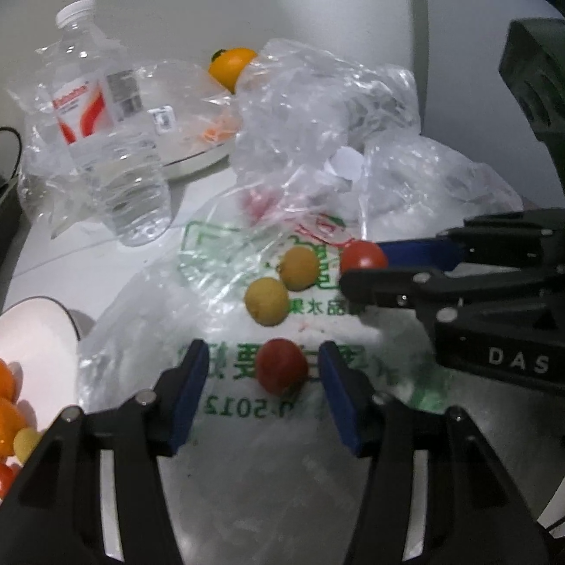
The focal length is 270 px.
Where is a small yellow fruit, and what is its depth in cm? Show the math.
Location: (267, 300)
Opposite edges: (266, 277), (266, 326)
Apparent size = 326 - 277 = 49 px
True size ≈ 2.7 cm
Depth = focal length * true size / apparent size = 270 * 2.7 / 49 = 14.9 cm
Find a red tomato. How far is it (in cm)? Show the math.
Location: (281, 365)
Opposite edges: (257, 379), (301, 349)
Apparent size = sqrt((301 - 257)^2 + (379 - 349)^2) = 53 px
True size ≈ 2.4 cm
Depth = focal length * true size / apparent size = 270 * 2.4 / 53 = 12.2 cm
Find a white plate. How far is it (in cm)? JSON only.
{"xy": [35, 334], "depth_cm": 14.7}
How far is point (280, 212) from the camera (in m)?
0.159
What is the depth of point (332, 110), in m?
0.155
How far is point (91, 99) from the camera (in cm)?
11.9
